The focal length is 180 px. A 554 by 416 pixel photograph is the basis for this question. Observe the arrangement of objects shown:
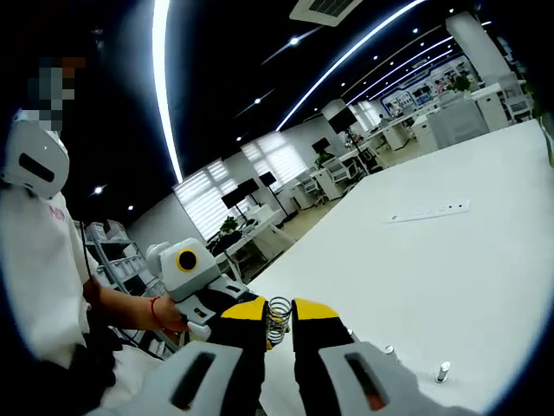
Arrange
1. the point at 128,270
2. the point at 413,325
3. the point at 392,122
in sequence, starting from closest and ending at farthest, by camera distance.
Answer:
the point at 413,325
the point at 128,270
the point at 392,122

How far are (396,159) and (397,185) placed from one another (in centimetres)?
395.1

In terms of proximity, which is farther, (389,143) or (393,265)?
(389,143)

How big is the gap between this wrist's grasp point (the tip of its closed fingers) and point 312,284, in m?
0.40

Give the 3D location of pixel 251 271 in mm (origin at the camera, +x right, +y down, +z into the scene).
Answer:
(-526, 1025, 3145)

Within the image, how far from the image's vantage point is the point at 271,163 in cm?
536.8

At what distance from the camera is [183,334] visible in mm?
1877

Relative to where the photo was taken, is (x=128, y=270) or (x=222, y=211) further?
(x=222, y=211)

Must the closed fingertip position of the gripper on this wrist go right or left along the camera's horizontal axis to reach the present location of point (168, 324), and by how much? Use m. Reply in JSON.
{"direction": "left", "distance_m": 0.173}

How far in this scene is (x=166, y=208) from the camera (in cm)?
411.1

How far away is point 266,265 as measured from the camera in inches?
119.56

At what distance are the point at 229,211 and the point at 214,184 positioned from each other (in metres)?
0.86

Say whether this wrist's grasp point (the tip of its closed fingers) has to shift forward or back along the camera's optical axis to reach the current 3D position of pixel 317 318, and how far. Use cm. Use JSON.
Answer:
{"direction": "back", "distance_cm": 4.8}

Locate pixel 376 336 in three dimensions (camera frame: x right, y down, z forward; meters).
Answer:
(0.158, 0.201, 0.221)

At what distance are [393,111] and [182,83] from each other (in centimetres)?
662.8

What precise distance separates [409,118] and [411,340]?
5.89m

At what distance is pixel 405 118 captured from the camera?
364.9 cm

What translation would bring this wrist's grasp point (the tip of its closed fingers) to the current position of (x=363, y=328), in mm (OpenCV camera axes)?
(144, 141, 127)

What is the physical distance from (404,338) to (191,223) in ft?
15.83

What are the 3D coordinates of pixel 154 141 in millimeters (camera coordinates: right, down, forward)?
(-2298, -1329, 2545)

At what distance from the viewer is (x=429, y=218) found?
0.37 metres

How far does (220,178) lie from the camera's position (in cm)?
475.9

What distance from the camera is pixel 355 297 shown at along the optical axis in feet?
1.12

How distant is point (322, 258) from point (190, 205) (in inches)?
178.44

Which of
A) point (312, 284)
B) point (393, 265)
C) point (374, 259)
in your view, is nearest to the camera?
point (393, 265)

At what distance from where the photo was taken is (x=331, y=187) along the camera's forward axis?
156.38 inches

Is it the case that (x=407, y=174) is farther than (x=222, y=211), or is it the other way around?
(x=222, y=211)
